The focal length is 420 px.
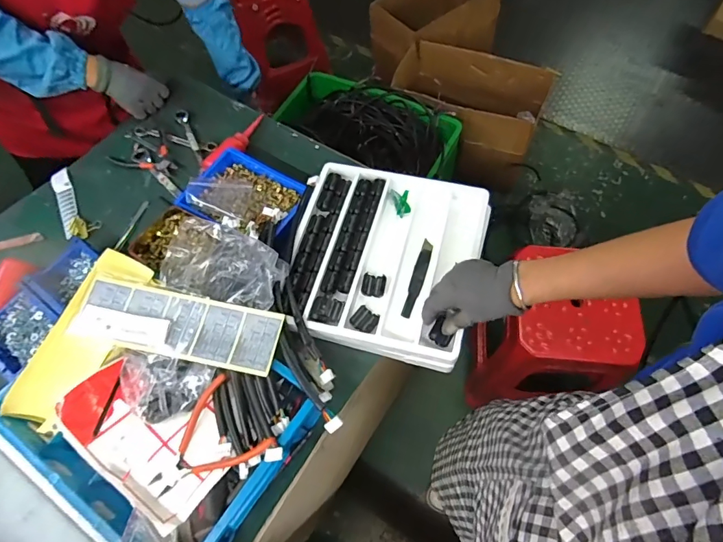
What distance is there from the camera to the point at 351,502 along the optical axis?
1.237m

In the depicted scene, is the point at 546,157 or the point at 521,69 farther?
the point at 546,157

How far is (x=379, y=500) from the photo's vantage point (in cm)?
125.1

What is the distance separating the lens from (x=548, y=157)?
1.772 metres

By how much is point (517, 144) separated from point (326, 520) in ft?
4.497

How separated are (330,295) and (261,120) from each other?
1.436 ft

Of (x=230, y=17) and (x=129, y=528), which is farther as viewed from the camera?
(x=230, y=17)

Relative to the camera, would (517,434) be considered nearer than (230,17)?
Yes

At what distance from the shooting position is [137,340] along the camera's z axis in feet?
1.938

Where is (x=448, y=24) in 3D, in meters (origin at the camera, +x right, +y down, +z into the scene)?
(0.381, -1.070, 1.787)

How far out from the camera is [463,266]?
565mm

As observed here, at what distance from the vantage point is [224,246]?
65.6 centimetres

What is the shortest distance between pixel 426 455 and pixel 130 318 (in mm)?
961

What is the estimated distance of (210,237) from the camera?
0.659 meters

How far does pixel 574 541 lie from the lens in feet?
0.935

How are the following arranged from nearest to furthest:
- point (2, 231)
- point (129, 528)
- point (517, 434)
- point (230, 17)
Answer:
point (517, 434), point (129, 528), point (2, 231), point (230, 17)

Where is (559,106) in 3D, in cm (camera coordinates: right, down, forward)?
(94.9, -78.7, 192.6)

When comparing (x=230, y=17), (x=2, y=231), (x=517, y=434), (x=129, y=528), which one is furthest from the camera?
(x=230, y=17)

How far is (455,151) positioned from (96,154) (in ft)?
3.599

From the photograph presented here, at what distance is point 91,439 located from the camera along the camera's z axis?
557mm

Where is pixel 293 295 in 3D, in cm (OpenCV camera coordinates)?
(-10.1, 3.7, 64.6)

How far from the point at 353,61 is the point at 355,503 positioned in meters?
1.867

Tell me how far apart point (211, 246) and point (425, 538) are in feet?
3.502
